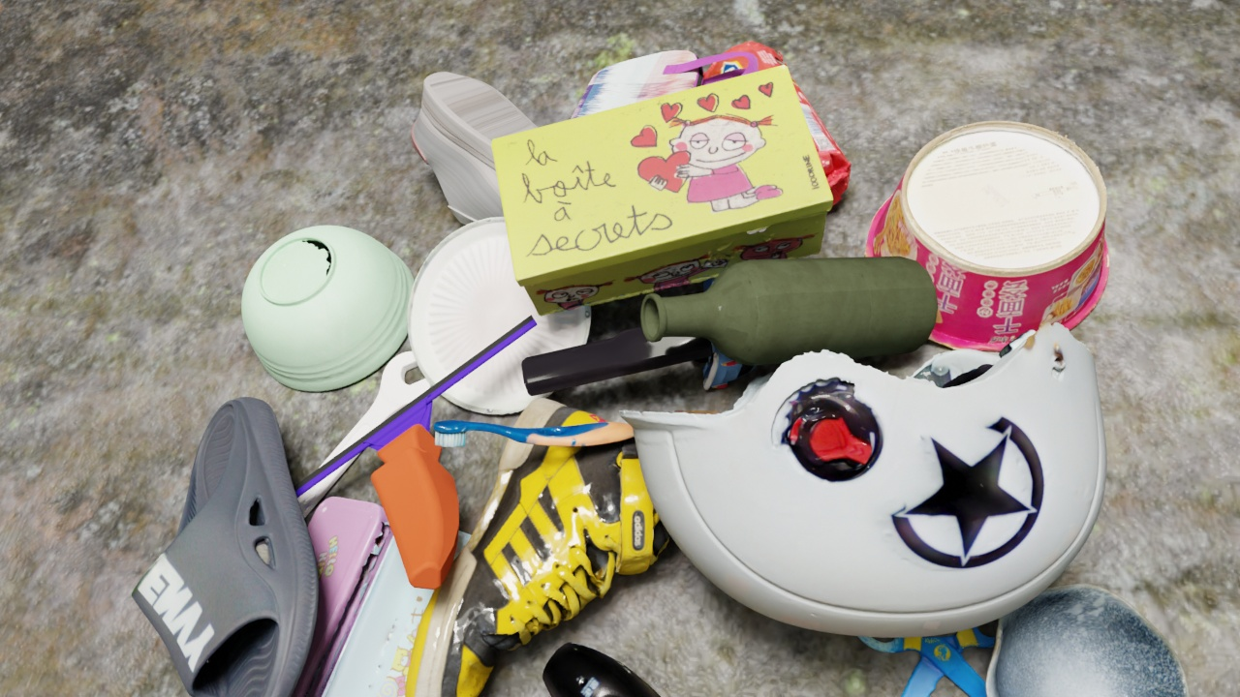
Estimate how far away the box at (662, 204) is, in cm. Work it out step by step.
Edge pixels: (506, 232), (819, 157)
Real size ≈ 23.2 cm
Apparent size = √((819 − 506)² + (232 − 157)²) = 322 px
Focal length ≈ 890 px
Depth = focal length × real size / apparent size = 890 × 23.2 / 322 = 64.1 cm
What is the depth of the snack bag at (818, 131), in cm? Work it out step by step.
Edge pixels: (704, 69), (842, 199)
Real size ≈ 16.0 cm
Apparent size = √((842 − 704)² + (199 − 69)²) = 190 px
Depth = focal length × real size / apparent size = 890 × 16.0 / 190 = 74.9 cm
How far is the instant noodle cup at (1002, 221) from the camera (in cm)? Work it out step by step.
Edge pixels: (866, 236), (1105, 236)
Real size ≈ 17.8 cm
Apparent size = 1105 − 866 = 239 px
Depth = focal length × real size / apparent size = 890 × 17.8 / 239 = 66.3 cm
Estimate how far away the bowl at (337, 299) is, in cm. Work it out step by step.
Edge pixels: (241, 308), (409, 308)
Real size ≈ 14.1 cm
Apparent size = 409 − 241 = 168 px
Depth = focal length × real size / apparent size = 890 × 14.1 / 168 = 74.7 cm
